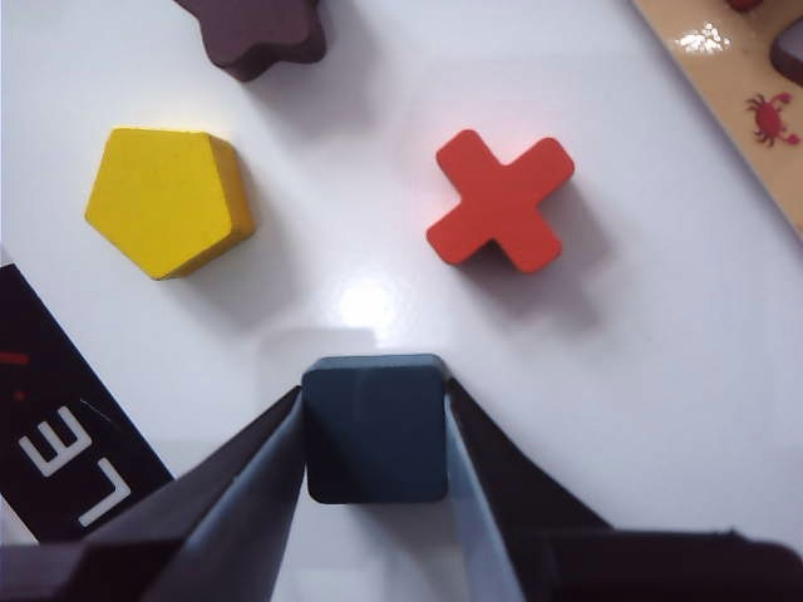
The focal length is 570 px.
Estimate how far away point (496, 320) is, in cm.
13.6
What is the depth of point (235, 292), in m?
0.142
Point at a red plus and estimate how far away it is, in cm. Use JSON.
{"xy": [499, 195], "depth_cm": 12.0}
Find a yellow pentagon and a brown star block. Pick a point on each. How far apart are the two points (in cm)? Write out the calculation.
Yellow pentagon: pixel (168, 203), depth ≈ 13.0 cm
Brown star block: pixel (249, 34), depth ≈ 12.3 cm
Offset across the image ≈ 4.0 cm
Depth offset = 13.0 - 12.3 = 0.7 cm
Straight-line distance = √(offset across the image² + depth offset²) = √(4.0² + 0.7²) = 4.1 cm
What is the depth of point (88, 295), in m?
0.146
